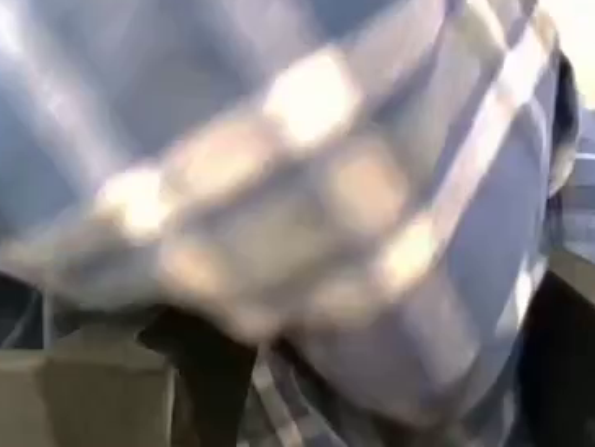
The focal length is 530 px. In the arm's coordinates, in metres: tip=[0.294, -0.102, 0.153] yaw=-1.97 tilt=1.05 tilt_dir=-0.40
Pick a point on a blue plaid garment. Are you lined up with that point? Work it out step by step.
Blue plaid garment: at (181, 79)
Spot straight below the gripper: (372, 246)
Offset right in the picture ≈ -0.025 m
Offset up in the picture ≈ -0.015 m (measured parallel to the ground, though from here the point appears above the landing spot)
Picture right, in the arm's axes = (cos(yaw), sin(yaw)) = (cos(-1.97), sin(-1.97)) = (-0.389, -0.921)
Picture up, in the arm's axes = (-sin(yaw), cos(yaw)) = (0.921, -0.389)
Move = offset right · picture right + offset up · picture up = -0.025 · (-0.389, -0.921) + (-0.015) · (0.921, -0.389) = (-0.004, 0.029) m
Goal = tip + move = (0.294, -0.102) + (-0.004, 0.029) = (0.290, -0.073) m
Distance to move = √((-0.004)² + 0.029²) = 0.029 m
Lined up (within 0.02 m)? 0.029 ≥ 0.02, so no
